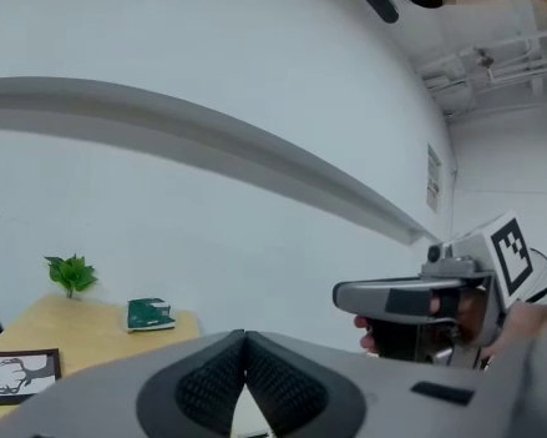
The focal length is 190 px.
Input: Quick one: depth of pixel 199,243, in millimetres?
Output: around 714mm
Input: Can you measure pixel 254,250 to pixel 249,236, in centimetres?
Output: around 7cm
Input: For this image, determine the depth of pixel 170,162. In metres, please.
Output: around 0.66m
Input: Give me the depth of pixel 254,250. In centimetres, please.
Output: around 84cm
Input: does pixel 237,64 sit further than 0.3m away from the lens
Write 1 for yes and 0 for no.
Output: 1
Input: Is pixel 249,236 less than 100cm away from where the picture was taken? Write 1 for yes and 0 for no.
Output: 1
